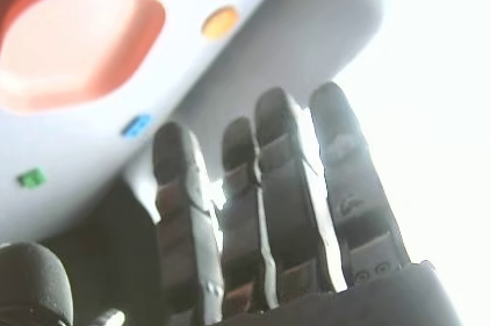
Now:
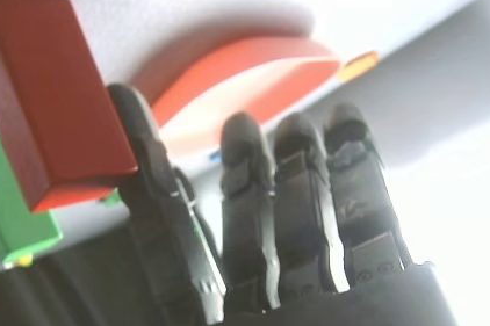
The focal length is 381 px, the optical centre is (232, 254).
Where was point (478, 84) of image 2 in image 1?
[335, 25]
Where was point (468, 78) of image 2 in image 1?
[325, 22]
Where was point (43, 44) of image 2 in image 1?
out of view
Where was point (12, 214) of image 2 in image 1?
out of view
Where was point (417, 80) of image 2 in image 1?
[285, 32]
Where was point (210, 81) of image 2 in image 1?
[18, 11]
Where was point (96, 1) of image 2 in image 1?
out of view
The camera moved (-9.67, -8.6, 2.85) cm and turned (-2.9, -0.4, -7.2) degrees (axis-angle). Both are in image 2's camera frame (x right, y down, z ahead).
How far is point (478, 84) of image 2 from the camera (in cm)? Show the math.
Same point in image 1: (335, 25)
Lens distortion: small
With the camera's turn undone = (335, 25) rotated by (2.9, 0.4, 7.2) degrees = (371, 13)
Disparity in x = 371 - 478 = -107 px
Pixels from centre = 371 - 232 = 139 px
Depth = (focal length * move right - pixels from centre * move ahead) / disparity = (381 * (-9.67) - 139 * 2.85) / (-107) = (-3684.27 - 396.15) / (-107) = -4080.42 / (-107) = 38.1 cm
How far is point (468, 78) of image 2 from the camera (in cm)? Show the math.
Same point in image 1: (325, 22)
Lens distortion: small
With the camera's turn undone = (325, 22) rotated by (2.9, 0.4, 7.2) degrees = (361, 9)
Disparity in x = 361 - 468 = -107 px
Pixels from centre = 361 - 232 = 129 px
Depth = (focal length * move right - pixels from centre * move ahead) / disparity = (381 * (-9.67) - 129 * 2.85) / (-107) = (-3684.27 - 367.65) / (-107) = -4051.92 / (-107) = 37.9 cm
